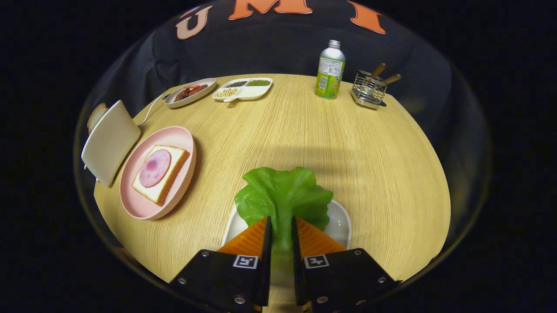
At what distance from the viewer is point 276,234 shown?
0.391ft

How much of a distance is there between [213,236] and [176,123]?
33.2cm

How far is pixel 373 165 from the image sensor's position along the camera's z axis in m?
0.203

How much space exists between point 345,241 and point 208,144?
0.271 meters

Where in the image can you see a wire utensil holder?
(368,89)

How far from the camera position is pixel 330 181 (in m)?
0.188

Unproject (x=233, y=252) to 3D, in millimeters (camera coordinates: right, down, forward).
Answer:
(-34, 71, 75)

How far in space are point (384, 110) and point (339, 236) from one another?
393 mm

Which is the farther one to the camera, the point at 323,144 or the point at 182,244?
the point at 323,144

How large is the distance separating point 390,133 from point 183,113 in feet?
1.769

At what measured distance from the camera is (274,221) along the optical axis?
12.8cm

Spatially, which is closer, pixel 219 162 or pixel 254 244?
pixel 254 244

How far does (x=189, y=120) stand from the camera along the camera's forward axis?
0.946ft

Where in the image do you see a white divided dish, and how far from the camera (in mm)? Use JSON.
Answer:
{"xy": [243, 89], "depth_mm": 336}

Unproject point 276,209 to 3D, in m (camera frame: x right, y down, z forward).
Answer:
(-0.006, 0.054, 0.135)

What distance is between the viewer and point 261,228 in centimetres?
11.5

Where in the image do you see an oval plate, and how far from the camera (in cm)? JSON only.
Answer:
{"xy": [190, 92], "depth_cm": 36.5}

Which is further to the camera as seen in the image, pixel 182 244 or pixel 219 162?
pixel 219 162

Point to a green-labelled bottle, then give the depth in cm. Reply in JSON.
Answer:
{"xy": [330, 69], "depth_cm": 23.6}

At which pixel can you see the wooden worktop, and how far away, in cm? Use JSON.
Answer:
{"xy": [304, 130], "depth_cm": 24.9}

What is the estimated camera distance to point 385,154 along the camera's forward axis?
0.217m

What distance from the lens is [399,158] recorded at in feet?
0.691
